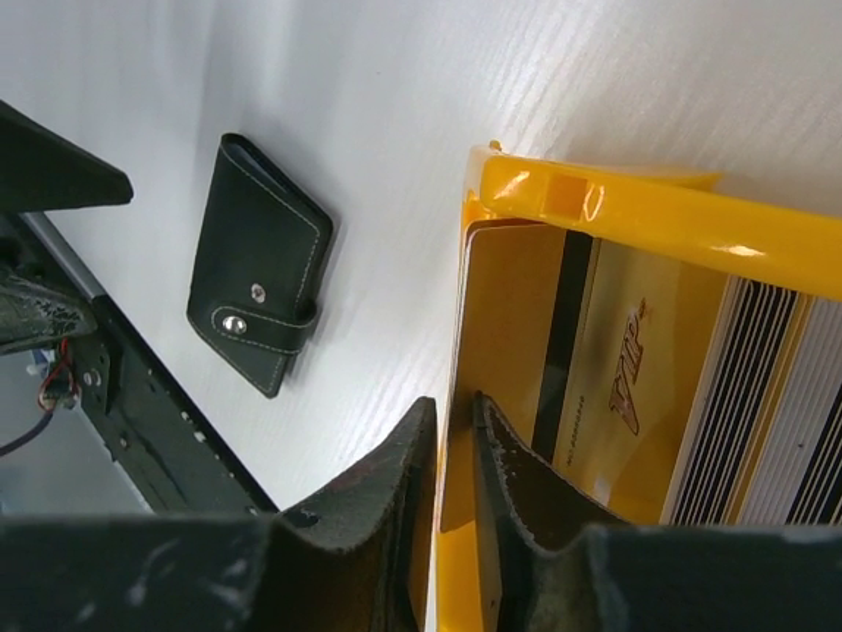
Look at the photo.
The along-axis distance from the fingertips to the black card holder @ x=266, y=236 works out to 4.5 in.
Compared with the jaws, the black card holder @ x=266, y=236 is off to the left.
